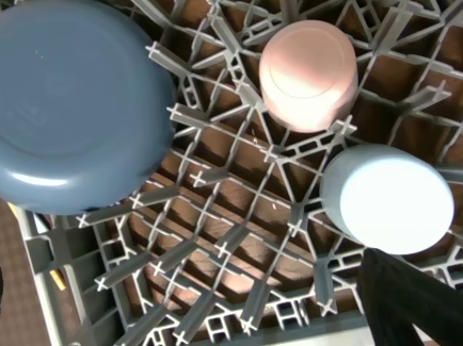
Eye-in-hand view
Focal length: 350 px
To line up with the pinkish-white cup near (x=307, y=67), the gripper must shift right.
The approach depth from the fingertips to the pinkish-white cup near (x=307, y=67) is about 142 mm.
